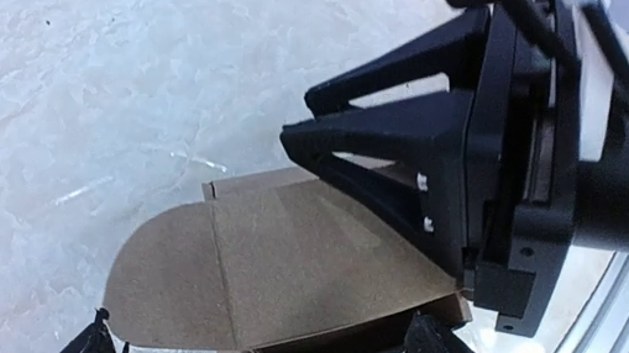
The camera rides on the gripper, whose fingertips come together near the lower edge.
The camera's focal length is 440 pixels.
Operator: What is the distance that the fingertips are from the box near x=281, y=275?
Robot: About 4.0 centimeters
